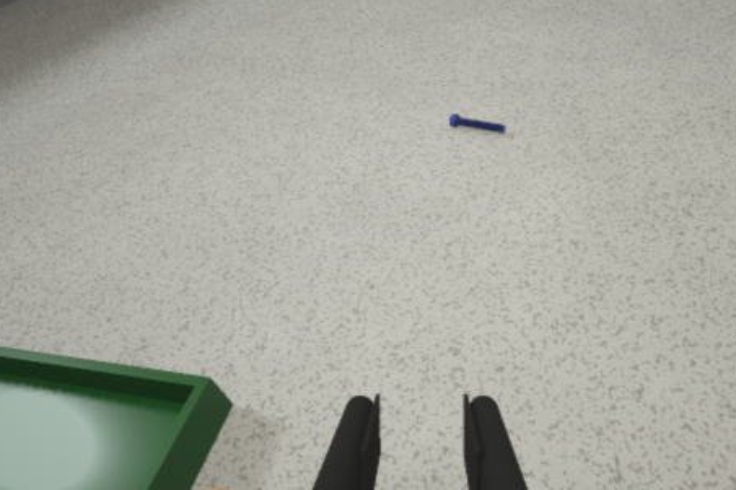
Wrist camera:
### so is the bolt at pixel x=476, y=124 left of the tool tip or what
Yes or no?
no

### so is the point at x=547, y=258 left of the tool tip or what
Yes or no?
no

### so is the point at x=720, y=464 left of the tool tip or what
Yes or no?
no

